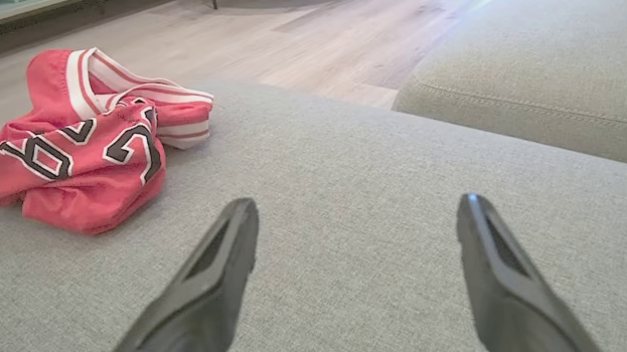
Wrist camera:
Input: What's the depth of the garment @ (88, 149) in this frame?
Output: 36.7 centimetres
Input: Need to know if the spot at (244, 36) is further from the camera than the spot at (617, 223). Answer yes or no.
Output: yes
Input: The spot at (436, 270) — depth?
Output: 28.5 centimetres
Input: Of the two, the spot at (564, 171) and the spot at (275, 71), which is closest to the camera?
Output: the spot at (564, 171)
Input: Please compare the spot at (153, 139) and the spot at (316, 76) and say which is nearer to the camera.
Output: the spot at (153, 139)
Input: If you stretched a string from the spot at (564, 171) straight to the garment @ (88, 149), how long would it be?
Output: 35.6 centimetres
